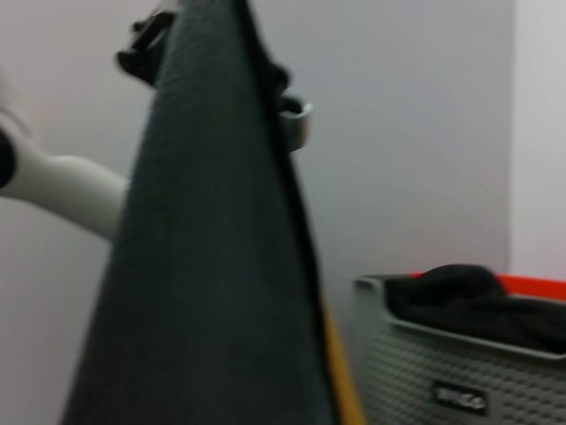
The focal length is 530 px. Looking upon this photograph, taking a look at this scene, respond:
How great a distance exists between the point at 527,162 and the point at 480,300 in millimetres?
349

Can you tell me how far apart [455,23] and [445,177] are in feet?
0.71

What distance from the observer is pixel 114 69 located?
0.66 m

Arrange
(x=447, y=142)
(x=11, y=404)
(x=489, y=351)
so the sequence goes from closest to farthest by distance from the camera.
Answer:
(x=489, y=351)
(x=11, y=404)
(x=447, y=142)

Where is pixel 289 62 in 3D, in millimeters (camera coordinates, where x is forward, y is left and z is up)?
(704, -1, 199)

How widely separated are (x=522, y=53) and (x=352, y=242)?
0.37 metres

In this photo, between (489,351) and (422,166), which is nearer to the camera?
(489,351)

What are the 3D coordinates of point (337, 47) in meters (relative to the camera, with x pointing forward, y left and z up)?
(0.717, -0.064, 0.223)

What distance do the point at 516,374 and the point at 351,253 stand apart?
0.33 meters

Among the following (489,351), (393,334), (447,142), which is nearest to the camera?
(489,351)

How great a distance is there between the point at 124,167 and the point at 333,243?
288mm

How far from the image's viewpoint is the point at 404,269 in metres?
0.75

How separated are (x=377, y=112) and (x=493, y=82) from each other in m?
0.19

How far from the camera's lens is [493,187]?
2.563ft

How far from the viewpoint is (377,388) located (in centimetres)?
55.2

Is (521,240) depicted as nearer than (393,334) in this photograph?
No

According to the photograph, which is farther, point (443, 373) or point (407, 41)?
point (407, 41)

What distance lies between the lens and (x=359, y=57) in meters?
0.72

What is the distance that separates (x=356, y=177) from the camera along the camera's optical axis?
729mm

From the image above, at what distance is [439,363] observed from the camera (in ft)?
1.58

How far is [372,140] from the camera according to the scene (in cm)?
73.2

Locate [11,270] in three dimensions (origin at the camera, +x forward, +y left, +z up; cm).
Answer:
(64.8, 33.2, -6.7)

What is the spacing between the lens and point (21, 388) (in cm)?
65.7
